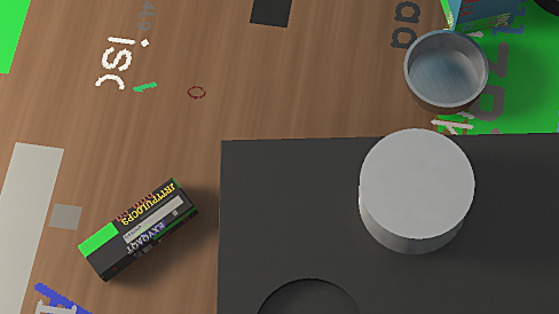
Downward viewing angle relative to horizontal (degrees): 71
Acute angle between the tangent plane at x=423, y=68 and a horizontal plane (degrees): 0
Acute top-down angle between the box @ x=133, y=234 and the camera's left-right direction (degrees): 38
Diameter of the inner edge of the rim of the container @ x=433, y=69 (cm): 3.9
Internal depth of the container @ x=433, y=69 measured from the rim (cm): 1.4
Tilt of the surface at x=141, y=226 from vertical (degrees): 90
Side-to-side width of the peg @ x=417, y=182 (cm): 5.0
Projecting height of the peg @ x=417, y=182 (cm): 2.9
